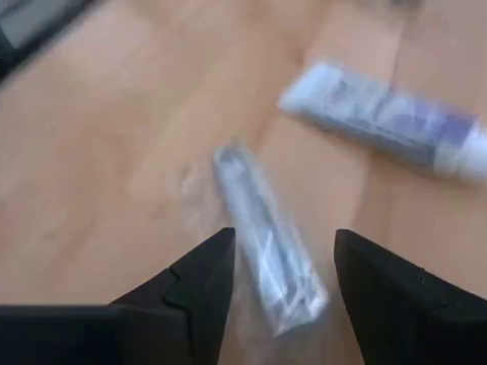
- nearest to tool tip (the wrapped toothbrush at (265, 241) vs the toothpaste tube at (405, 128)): the wrapped toothbrush
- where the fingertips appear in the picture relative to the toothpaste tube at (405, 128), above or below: below
